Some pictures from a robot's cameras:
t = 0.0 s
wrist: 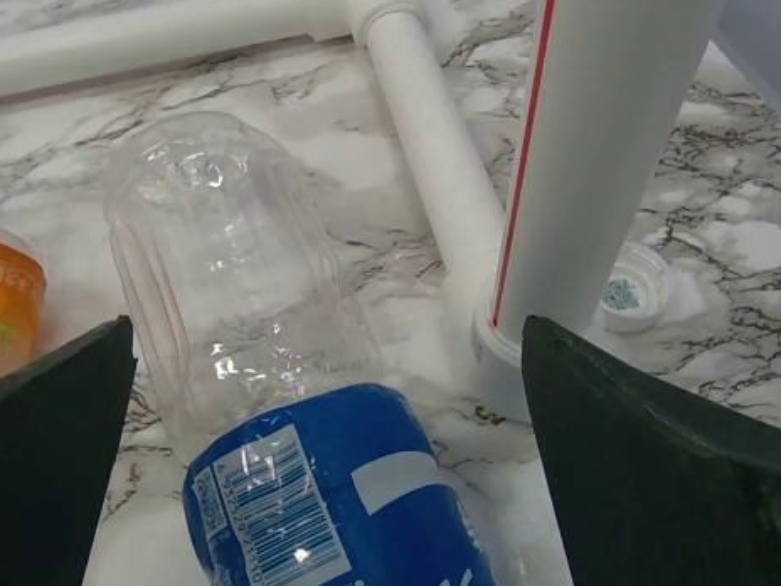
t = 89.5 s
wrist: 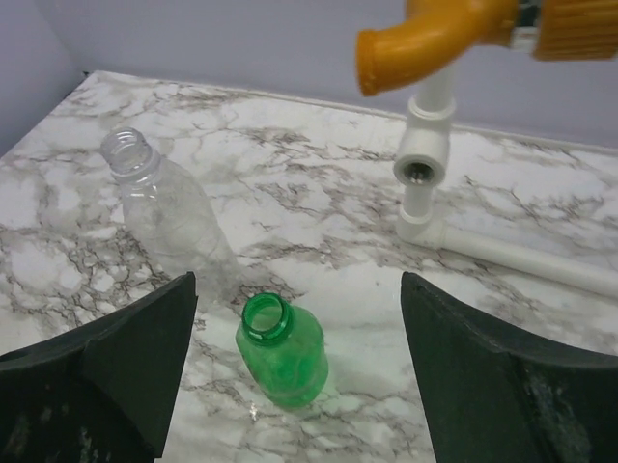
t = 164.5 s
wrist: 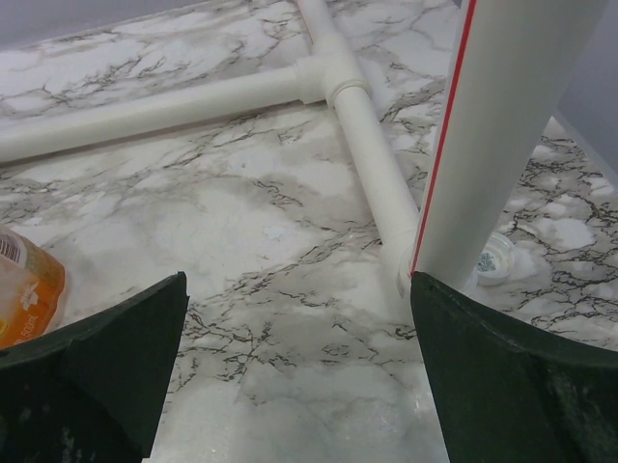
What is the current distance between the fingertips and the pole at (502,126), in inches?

approx 3.6 in

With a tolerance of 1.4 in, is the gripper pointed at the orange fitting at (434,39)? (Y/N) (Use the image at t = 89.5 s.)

N

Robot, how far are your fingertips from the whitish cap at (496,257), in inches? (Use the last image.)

Around 4.9 in to the whitish cap at (496,257).

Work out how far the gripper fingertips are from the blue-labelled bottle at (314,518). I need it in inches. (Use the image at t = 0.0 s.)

approx 1.5 in

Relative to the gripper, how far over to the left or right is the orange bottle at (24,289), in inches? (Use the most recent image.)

It comes to 5.7 in left.

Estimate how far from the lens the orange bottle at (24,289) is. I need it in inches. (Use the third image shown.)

Close to 7.8 in.

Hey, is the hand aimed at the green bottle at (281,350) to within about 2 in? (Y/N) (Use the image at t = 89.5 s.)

N

